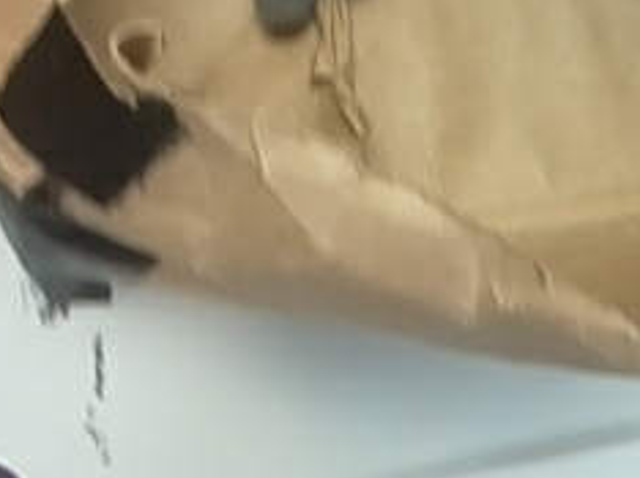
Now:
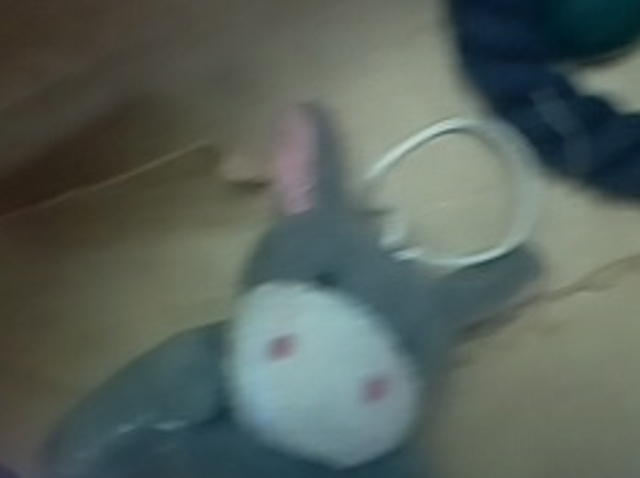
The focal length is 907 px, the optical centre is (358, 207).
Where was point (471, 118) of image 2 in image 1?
out of view
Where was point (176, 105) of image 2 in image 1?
out of view
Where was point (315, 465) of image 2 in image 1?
out of view
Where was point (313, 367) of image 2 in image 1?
out of view
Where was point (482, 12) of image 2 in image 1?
out of view
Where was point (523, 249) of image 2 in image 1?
out of view
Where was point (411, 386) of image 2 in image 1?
out of view
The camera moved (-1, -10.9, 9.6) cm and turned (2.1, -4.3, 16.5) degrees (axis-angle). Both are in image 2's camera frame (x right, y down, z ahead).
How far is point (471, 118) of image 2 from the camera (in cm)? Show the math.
Same point in image 1: out of view, so can't triangulate
Depth by eye ≈ 17.7 cm
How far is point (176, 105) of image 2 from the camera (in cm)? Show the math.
Same point in image 1: out of view, so can't triangulate
Depth by eye ≈ 18.0 cm
